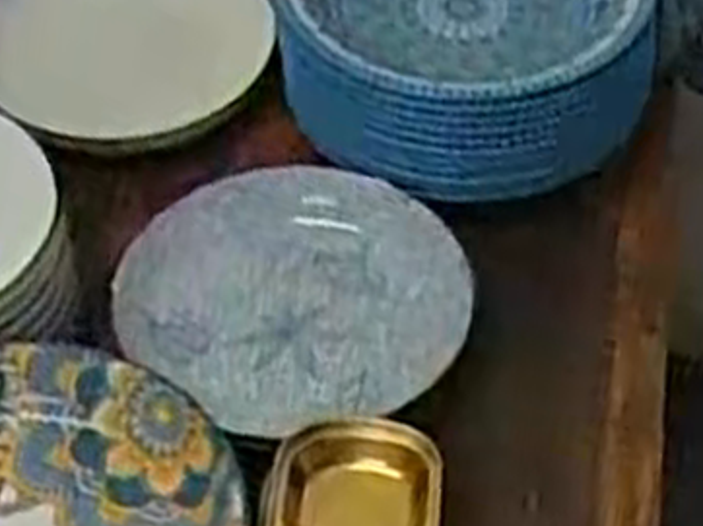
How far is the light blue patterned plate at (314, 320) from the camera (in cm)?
89.9
